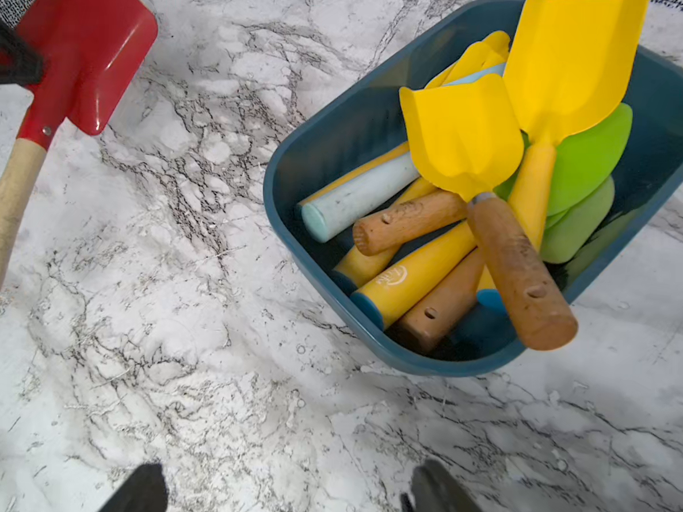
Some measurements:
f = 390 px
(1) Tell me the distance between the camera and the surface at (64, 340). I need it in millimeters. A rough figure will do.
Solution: 242 mm
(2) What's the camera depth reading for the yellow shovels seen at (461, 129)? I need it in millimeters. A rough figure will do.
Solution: 269 mm
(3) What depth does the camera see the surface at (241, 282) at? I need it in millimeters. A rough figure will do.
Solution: 267 mm
